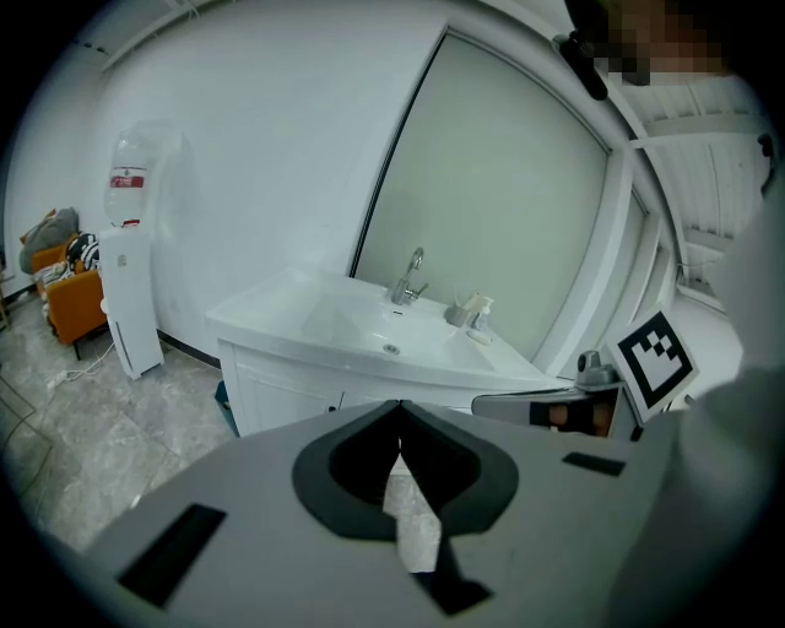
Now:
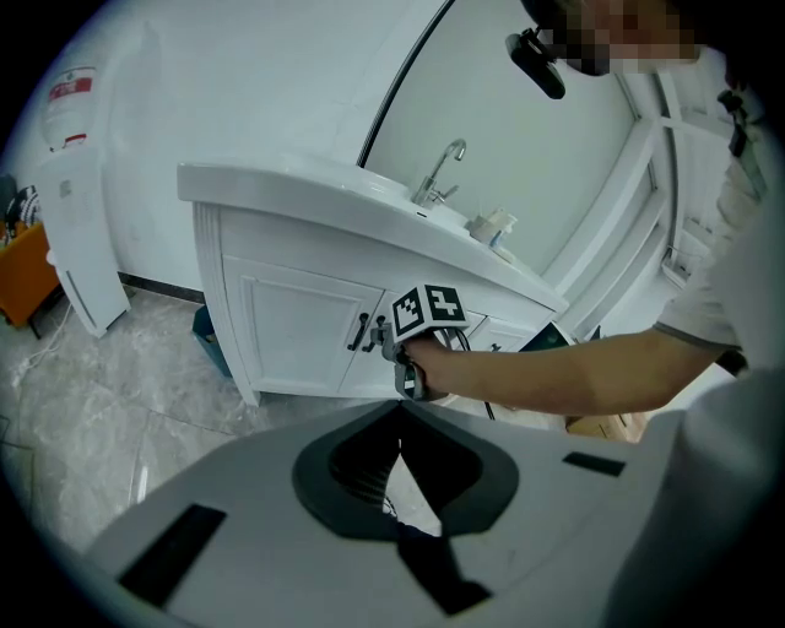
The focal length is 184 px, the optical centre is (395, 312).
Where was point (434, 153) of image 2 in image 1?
[408, 255]
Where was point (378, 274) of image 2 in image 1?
[335, 382]
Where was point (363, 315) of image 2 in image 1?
[331, 408]
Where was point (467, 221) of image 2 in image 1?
[447, 308]
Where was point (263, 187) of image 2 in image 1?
[253, 338]
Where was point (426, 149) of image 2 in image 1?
[405, 249]
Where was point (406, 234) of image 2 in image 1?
[342, 363]
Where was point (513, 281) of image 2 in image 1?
[454, 380]
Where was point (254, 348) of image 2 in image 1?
[257, 422]
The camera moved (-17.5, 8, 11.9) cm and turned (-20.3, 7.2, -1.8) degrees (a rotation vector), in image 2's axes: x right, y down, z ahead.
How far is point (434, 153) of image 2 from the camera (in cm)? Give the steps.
Match in image 1: (408, 255)
Lens distortion: too large to triangulate
Depth ≈ 66.7 cm
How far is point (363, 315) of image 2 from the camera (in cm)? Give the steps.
Match in image 1: (331, 408)
Lens distortion: too large to triangulate
Depth ≈ 37.8 cm
